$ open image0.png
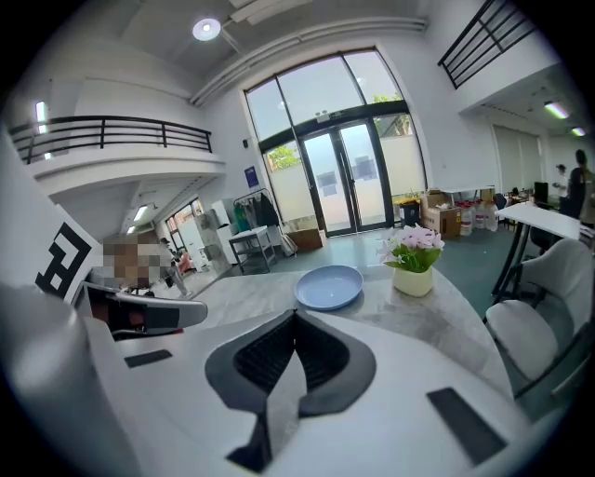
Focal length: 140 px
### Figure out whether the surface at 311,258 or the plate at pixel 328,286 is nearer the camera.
The plate at pixel 328,286 is closest.

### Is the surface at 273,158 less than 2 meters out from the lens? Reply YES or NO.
NO

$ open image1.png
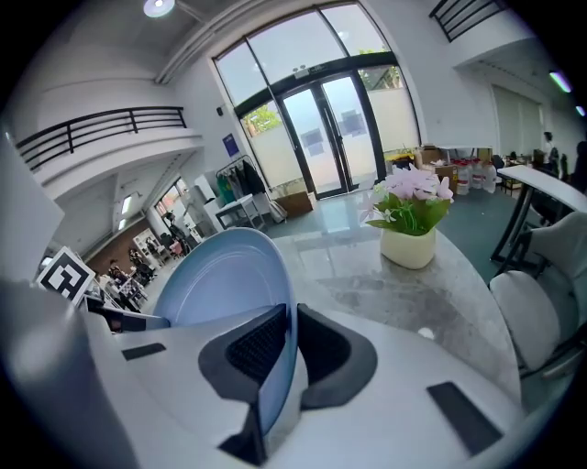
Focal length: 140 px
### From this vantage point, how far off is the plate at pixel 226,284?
Depth: 0.17 meters.

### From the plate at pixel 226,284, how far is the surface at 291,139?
Just about 3.04 meters.

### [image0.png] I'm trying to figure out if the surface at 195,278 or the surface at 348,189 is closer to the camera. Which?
It looks like the surface at 348,189 is nearer.

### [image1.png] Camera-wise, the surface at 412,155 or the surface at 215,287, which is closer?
That's the surface at 215,287.

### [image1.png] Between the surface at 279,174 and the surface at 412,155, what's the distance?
It comes to 2.68 meters.

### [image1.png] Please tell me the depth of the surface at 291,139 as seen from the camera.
About 2.43 meters from the camera.

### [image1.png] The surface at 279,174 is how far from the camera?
I'd estimate 2.92 meters.

